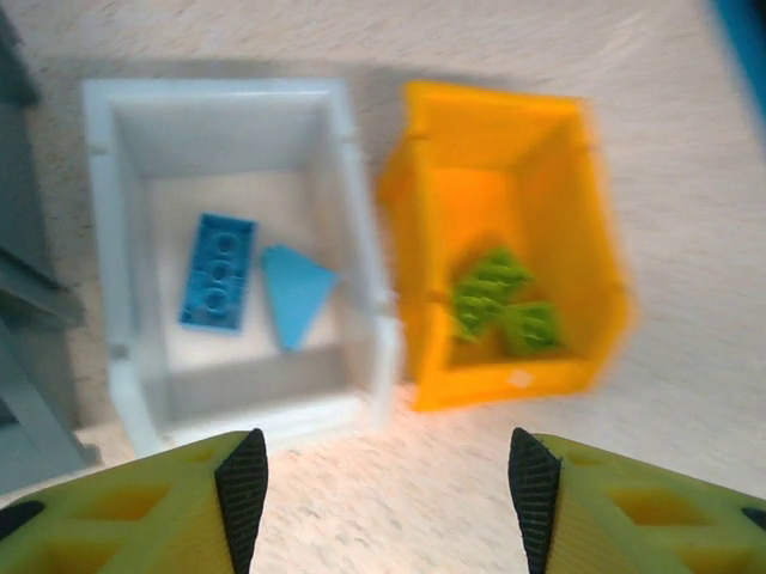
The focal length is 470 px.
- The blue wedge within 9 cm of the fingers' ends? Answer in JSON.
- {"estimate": false}
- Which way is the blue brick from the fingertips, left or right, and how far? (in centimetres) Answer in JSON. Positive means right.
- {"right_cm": -9.4}
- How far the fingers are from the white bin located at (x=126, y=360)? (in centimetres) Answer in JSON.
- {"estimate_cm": 13.5}
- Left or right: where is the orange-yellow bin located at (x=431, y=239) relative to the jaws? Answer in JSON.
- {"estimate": "right"}
